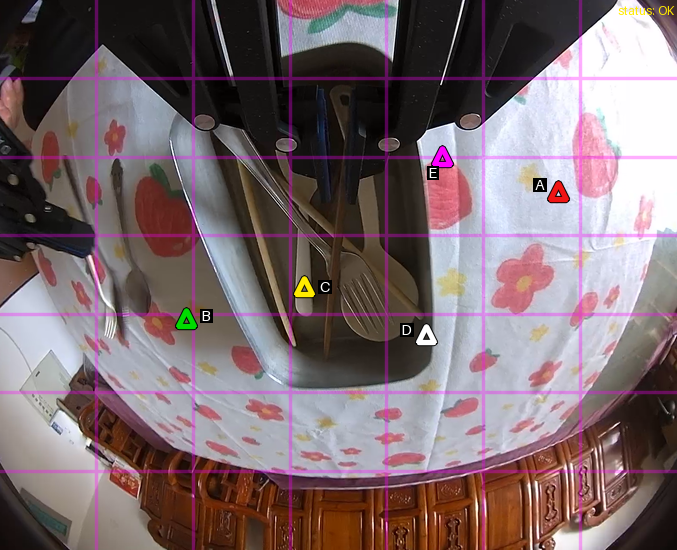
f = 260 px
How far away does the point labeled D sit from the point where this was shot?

Somewhere near 16.9 centimeters.

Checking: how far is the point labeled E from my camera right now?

Looks like 15.1 centimeters.

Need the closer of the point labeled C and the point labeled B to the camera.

Going with the point labeled C.

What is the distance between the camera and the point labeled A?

I'd estimate 14.9 centimeters.

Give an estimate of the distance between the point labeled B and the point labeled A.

Roughly 36.9 centimeters in a straight line.

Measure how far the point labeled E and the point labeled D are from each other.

I get 11.9 centimeters.

